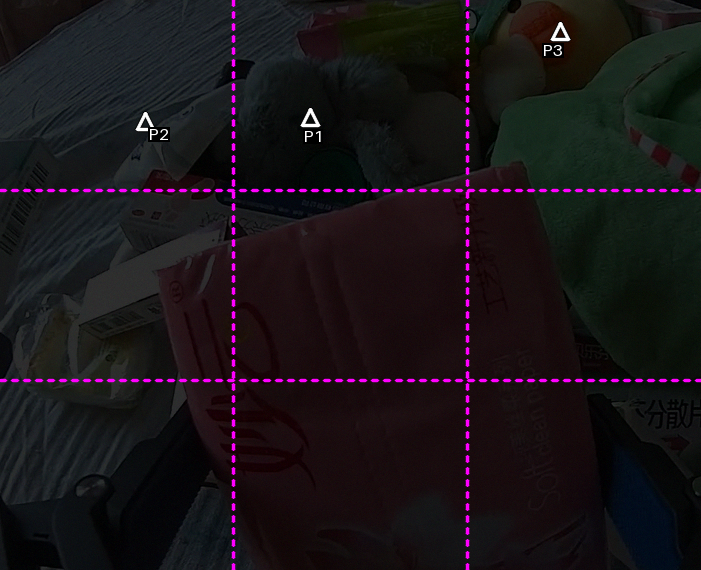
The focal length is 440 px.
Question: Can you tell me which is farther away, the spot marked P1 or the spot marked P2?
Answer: spot marked P2

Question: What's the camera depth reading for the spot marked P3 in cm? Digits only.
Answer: 22.6

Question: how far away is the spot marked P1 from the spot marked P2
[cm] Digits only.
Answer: 17.6

